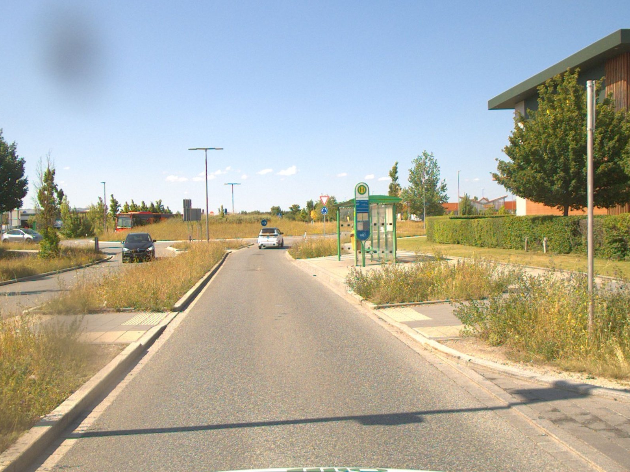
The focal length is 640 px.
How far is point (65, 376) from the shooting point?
19.8 feet

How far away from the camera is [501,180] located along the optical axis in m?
26.2

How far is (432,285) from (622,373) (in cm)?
697

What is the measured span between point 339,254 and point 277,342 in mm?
19702

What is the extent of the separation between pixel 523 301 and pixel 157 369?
4.68m

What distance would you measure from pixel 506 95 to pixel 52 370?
3982cm

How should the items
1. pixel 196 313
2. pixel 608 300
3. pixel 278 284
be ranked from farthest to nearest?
pixel 278 284 > pixel 196 313 > pixel 608 300

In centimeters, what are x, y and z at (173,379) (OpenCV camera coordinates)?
(-151, 146, 676)

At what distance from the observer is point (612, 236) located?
21.0m

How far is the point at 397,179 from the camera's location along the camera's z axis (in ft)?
187

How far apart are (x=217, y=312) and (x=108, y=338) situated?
346 cm

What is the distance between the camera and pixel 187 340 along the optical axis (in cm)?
909

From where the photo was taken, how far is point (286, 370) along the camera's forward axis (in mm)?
7112

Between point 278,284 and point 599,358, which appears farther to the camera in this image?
point 278,284

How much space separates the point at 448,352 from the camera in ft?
25.2

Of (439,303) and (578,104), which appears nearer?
(439,303)

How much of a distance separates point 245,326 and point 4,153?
38.2 m

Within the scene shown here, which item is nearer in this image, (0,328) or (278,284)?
(0,328)

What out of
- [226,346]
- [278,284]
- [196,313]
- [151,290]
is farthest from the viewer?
[278,284]

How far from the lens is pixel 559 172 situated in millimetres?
23969

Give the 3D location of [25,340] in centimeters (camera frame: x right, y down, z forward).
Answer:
(-342, 117, 746)

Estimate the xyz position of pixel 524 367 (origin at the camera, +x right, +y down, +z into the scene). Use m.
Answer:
(2.24, 1.35, 6.86)

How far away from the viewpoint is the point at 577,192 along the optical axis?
23981 mm
